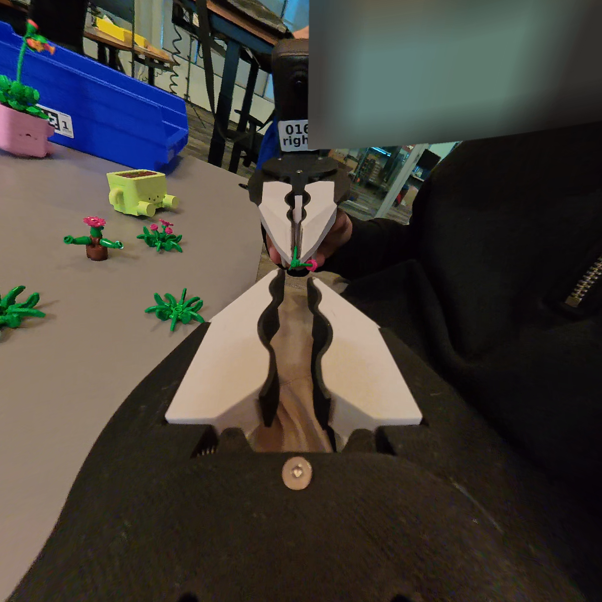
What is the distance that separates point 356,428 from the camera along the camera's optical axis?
2.65 inches

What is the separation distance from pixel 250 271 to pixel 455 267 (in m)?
0.220

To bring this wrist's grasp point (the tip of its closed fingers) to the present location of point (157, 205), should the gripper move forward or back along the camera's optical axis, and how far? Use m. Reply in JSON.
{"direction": "forward", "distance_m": 0.181}

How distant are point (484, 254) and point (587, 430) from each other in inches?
4.58

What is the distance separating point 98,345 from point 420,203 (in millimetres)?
325

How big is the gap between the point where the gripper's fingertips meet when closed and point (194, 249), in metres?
0.208

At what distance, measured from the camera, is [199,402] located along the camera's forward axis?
68 millimetres

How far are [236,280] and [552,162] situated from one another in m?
0.281

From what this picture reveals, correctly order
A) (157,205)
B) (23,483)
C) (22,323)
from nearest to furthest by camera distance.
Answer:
(23,483), (22,323), (157,205)

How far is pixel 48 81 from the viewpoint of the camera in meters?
0.336

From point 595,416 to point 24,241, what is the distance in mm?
405

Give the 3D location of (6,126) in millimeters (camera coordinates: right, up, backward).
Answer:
(-338, 200, -290)

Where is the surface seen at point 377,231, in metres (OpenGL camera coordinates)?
(0.097, 0.088, -0.319)

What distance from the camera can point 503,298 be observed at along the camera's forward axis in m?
0.167

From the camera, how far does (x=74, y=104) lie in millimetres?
355

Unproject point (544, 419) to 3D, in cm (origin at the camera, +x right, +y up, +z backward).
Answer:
(12.7, -6.2, -13.2)

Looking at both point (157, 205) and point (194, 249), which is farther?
point (157, 205)

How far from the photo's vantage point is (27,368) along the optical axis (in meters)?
0.149

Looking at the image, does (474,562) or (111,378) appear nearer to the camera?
(474,562)

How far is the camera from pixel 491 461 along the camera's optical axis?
0.056 metres

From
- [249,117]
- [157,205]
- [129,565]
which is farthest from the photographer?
[249,117]

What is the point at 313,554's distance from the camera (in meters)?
0.040

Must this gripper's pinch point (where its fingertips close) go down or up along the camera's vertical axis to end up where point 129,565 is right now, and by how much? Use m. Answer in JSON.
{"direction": "down", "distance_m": 0.056}

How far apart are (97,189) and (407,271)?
1.302ft

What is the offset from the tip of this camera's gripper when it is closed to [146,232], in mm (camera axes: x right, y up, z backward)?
(-172, 62, -129)

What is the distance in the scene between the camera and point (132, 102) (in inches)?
14.22

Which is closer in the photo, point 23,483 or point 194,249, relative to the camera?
point 23,483
